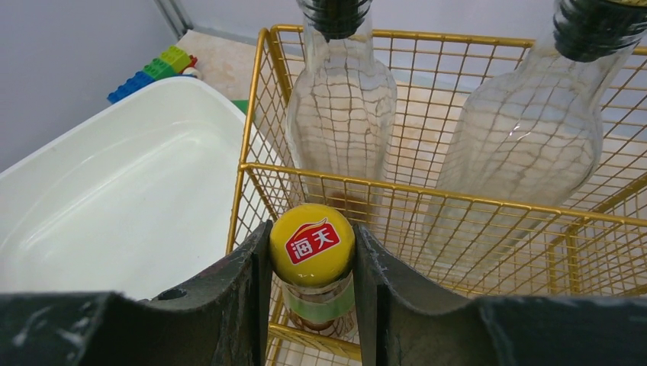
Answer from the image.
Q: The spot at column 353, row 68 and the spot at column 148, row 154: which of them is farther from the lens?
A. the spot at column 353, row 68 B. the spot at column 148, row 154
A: B.
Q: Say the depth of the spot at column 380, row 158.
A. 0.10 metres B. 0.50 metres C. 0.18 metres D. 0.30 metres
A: C.
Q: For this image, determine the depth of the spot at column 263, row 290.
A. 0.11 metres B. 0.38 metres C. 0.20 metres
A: A.
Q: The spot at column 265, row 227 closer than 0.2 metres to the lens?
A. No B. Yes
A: B.
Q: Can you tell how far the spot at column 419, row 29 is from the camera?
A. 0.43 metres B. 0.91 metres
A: A.
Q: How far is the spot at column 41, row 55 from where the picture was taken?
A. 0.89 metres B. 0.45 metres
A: B.
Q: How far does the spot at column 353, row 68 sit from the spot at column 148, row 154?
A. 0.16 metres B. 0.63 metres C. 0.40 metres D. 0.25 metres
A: C.
